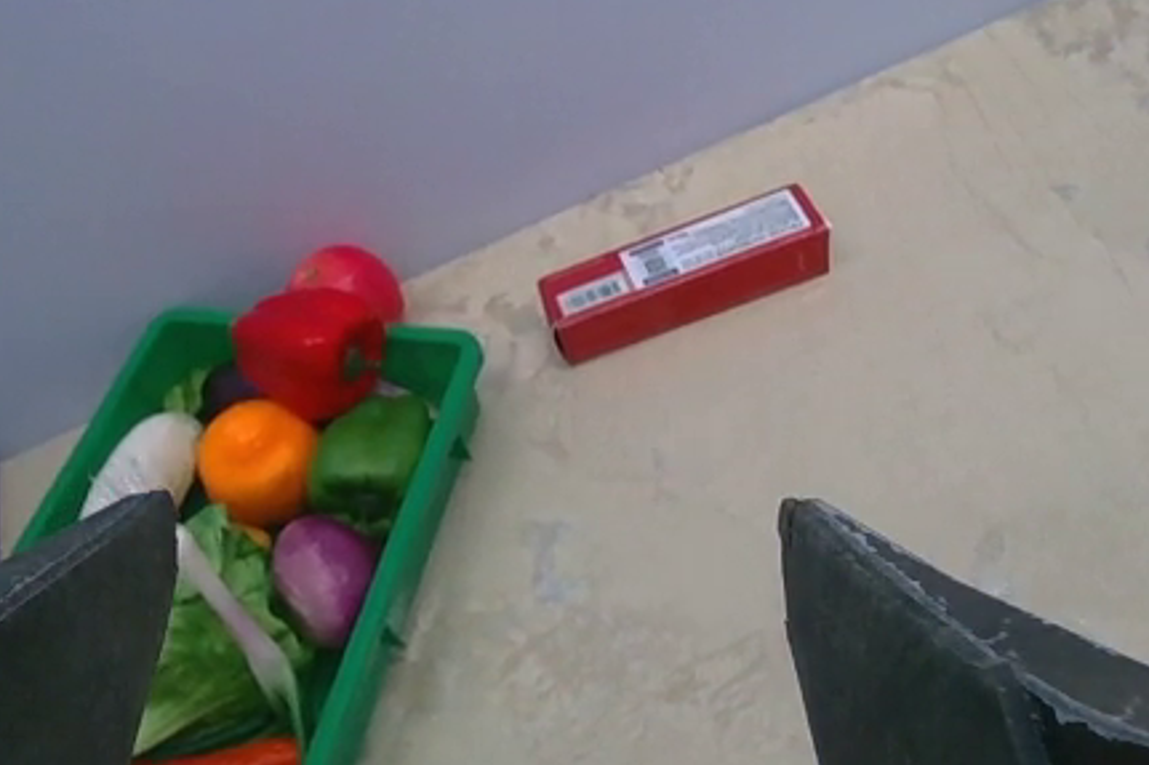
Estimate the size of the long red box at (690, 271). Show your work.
Physical size: about 18.6 cm
Edge pixels: (551, 322), (824, 223)
Size in pixels = sqrt((824 - 551)^2 + (322 - 223)^2) = 290 px
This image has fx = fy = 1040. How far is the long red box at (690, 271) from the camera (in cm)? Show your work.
Distance = focal length * physical size / size in pixels = 1040 * 18.6 / 290 = 66.7 cm
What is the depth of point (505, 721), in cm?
54.7
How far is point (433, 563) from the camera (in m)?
0.62
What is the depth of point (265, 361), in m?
0.62
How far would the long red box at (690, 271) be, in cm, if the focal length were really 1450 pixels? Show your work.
Distance = focal length * physical size / size in pixels = 1450 * 18.6 / 290 = 93.0 cm
